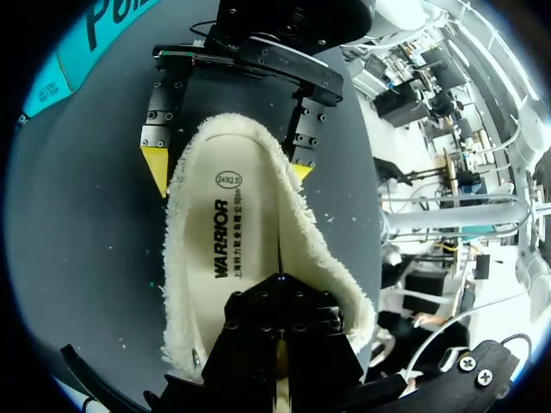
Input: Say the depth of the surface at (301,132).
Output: ~123 millimetres
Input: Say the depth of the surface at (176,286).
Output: ~76 millimetres
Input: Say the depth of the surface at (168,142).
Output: ~89 millimetres
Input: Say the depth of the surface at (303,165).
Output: ~131 millimetres
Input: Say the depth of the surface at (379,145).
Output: ~1624 millimetres
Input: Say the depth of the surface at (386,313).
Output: ~959 millimetres
